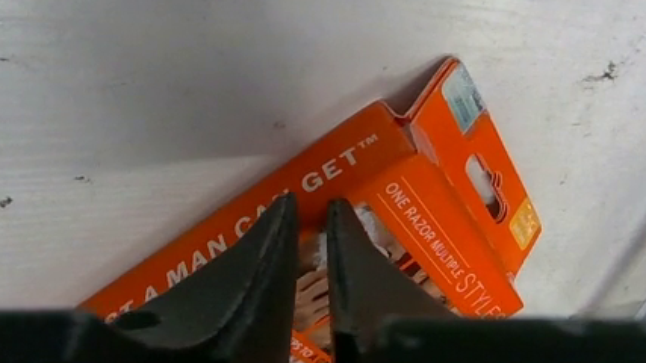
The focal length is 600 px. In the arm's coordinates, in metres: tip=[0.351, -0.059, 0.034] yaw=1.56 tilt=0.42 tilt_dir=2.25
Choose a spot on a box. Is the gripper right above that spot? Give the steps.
Box: at (427, 176)
Spot straight below the gripper: (298, 168)
Error right in the picture ~ 0.030 m
Error up in the picture ~ 0.001 m
Picture right, in the arm's axes = (cos(yaw), sin(yaw)) = (cos(1.56), sin(1.56)) = (0.011, 1.000)
Picture up, in the arm's axes = (-sin(yaw), cos(yaw)) = (-1.000, 0.011)
Move = error right * picture right + error up * picture up = 0.030 * (0.011, 1.000) + 0.001 * (-1.000, 0.011) = (-0.001, 0.030) m
New position = tip + move = (0.351, -0.059) + (-0.001, 0.030) = (0.350, -0.029) m
Distance to move = sqrt((-0.001)**2 + 0.030**2) = 0.030 m
Lined up (within 0.02 m)? 0.030 >= 0.02, so no
